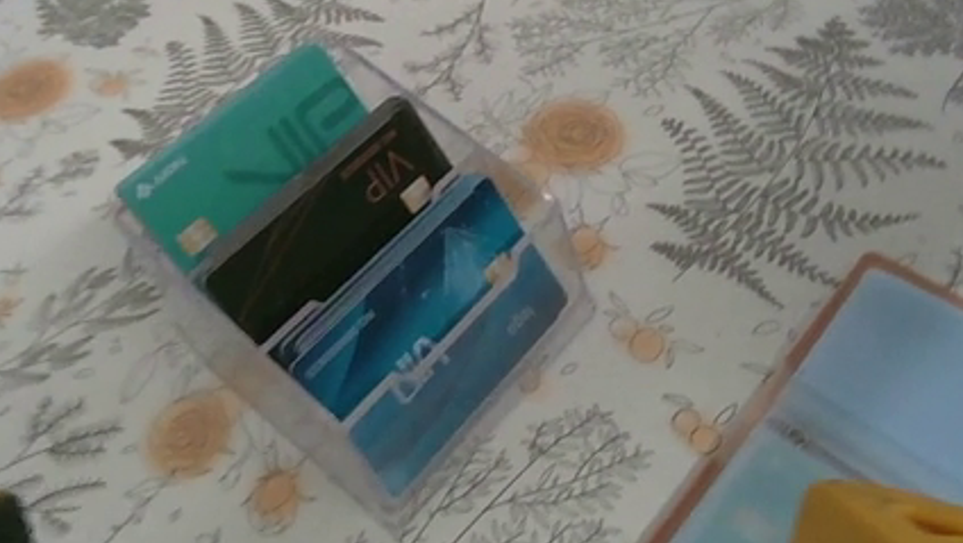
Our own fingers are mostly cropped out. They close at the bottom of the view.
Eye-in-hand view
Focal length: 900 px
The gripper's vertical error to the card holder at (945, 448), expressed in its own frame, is 10.8 cm down.
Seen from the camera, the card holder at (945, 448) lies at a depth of 26.3 cm.
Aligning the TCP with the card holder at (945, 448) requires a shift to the right.
